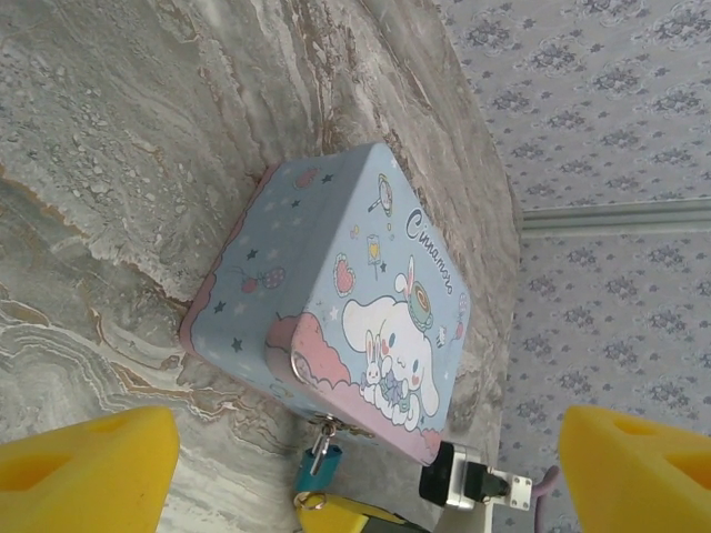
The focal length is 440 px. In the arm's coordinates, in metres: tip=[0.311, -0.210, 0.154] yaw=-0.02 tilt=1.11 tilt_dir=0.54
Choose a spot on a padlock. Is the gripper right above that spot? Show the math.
Padlock: at (317, 468)
Where the gripper would land: (53, 369)
Error right in the image ≈ 0.131 m
Error up in the image ≈ -0.076 m
Image right, in the arm's axes = (cos(yaw), sin(yaw)) = (cos(-0.02), sin(-0.02)) = (1.000, -0.020)
Image up, in the arm's axes = (-sin(yaw), cos(yaw)) = (0.020, 1.000)
Move = error right · image right + error up · image up = 0.131 · (1.000, -0.020) + (-0.076) · (0.020, 1.000) = (0.129, -0.079) m
Goal = tip + move = (0.311, -0.210) + (0.129, -0.079) = (0.440, -0.289) m
Length of the move = √(0.129² + (-0.079)²) = 0.151 m
Lined up (within 0.02 m)? 0.151 ≥ 0.02, so no
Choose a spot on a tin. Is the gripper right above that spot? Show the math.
Tin: at (334, 301)
Where the gripper would land: (53, 369)
Error right in the image ≈ 0.076 m
Error up in the image ≈ 0.025 m
Image right, in the arm's axes = (cos(yaw), sin(yaw)) = (cos(-0.02), sin(-0.02)) = (1.000, -0.020)
Image up, in the arm's axes = (-sin(yaw), cos(yaw)) = (0.020, 1.000)
Move = error right · image right + error up · image up = 0.076 · (1.000, -0.020) + 0.025 · (0.020, 1.000) = (0.076, 0.023) m
Goal = tip + move = (0.311, -0.210) + (0.076, 0.023) = (0.387, -0.187) m
Length of the move = √(0.076² + 0.023²) = 0.079 m
Lined up (within 0.02 m)? 0.079 ≥ 0.02, so no
